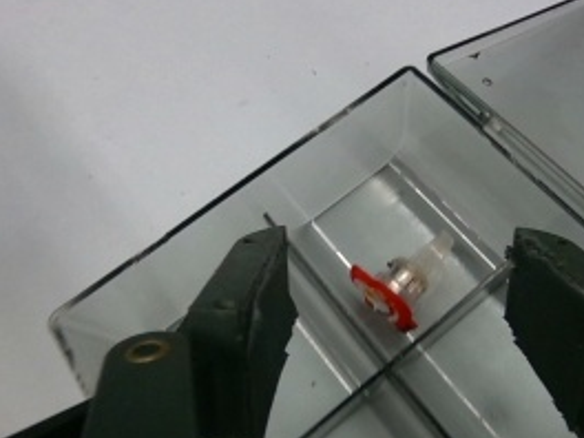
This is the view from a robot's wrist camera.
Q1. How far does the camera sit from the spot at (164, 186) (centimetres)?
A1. The camera is 19.5 centimetres from the spot at (164, 186).

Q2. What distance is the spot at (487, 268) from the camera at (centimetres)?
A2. I'd say 15.6 centimetres.

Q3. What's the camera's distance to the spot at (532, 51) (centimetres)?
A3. Maybe 18.8 centimetres.

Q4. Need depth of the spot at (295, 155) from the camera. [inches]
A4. Close to 5.4 inches.

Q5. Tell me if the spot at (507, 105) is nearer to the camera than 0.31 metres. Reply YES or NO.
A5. YES.

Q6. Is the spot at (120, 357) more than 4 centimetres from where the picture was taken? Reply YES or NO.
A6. YES.

